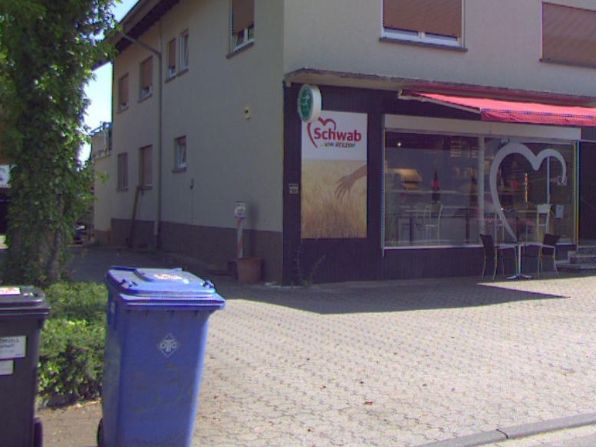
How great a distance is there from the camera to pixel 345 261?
46.9 feet

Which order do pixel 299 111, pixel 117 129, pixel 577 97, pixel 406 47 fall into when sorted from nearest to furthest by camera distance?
pixel 299 111 < pixel 406 47 < pixel 577 97 < pixel 117 129

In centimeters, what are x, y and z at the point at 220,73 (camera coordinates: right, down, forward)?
(-167, -313, 1664)

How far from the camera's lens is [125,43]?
25.8 m

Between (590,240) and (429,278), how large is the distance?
18.1 ft

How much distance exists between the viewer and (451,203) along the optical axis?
60.1 feet

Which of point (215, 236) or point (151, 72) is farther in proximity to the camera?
point (151, 72)

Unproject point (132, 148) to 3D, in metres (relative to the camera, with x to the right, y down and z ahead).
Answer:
(-5.25, -2.34, 24.75)

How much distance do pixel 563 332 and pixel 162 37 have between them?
50.3 feet

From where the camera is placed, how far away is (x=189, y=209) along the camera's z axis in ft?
62.1

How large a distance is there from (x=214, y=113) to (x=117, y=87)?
38.5ft

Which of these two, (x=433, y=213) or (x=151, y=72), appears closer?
(x=433, y=213)

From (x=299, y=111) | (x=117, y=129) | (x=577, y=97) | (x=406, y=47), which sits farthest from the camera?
(x=117, y=129)

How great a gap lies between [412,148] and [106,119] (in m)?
13.4

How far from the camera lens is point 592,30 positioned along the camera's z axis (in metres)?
16.8

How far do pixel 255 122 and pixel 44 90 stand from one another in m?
7.70

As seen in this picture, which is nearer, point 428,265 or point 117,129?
point 428,265

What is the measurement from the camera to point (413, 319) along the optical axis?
9.87 metres

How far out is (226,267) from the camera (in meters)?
15.1

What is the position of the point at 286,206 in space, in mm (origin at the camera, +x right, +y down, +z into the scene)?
(-189, -305, 13769)

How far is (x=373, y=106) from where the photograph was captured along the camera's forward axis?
47.1 ft

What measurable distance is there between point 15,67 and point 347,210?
7.88m

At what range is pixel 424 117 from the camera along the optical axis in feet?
48.3
